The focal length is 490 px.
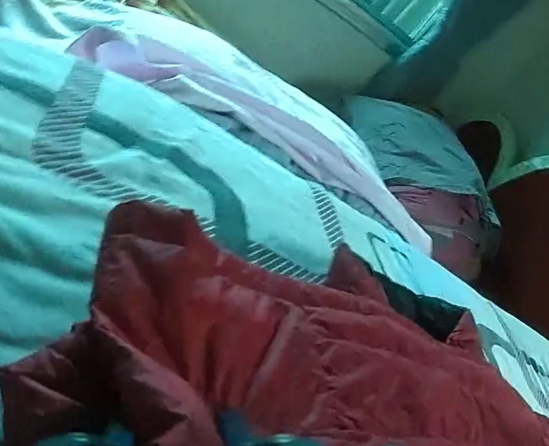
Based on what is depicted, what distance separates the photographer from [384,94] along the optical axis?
5.833 feet

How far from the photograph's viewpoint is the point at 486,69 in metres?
1.816

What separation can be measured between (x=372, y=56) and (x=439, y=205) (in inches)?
28.20

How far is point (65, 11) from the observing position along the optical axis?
55.8 cm

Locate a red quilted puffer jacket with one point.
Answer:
(314, 353)

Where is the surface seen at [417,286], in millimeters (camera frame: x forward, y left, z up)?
(431, -131, -53)

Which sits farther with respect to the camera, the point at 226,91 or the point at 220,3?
the point at 220,3

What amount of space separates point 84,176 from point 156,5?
1057 mm

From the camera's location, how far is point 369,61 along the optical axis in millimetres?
1772

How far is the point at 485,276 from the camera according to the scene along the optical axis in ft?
4.974

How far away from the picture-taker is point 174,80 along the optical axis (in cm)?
44.5

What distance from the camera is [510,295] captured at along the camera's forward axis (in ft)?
4.781

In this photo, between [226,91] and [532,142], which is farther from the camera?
[532,142]

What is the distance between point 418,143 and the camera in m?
1.485

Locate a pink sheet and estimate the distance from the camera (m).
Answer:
(194, 70), 0.494 m

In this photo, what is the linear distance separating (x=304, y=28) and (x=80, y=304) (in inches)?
64.67

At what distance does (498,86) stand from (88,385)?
210.9 centimetres

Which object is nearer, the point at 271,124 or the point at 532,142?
the point at 271,124

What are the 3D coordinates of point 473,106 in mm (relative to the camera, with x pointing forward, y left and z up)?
(1903, -837, 504)
